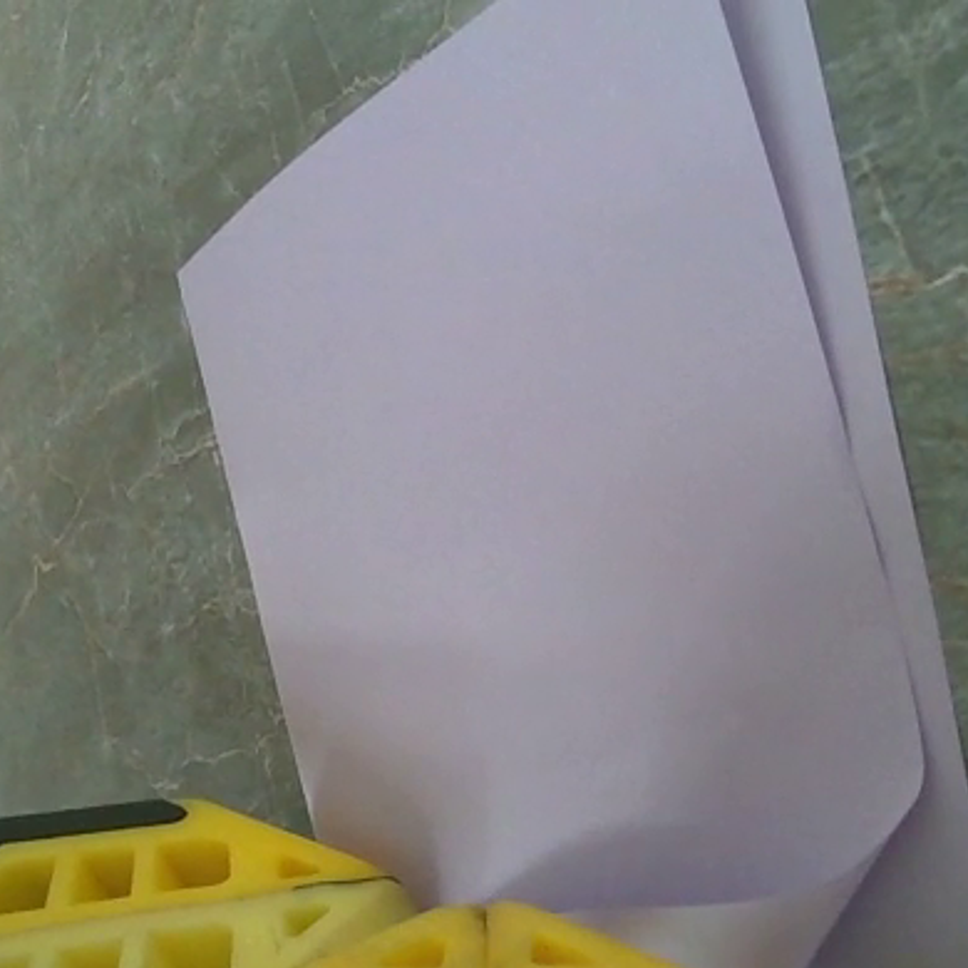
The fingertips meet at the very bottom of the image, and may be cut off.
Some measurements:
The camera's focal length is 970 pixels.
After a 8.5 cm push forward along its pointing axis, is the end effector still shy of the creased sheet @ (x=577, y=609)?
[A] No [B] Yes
[A]
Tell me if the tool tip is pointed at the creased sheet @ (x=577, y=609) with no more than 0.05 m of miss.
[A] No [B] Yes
[B]
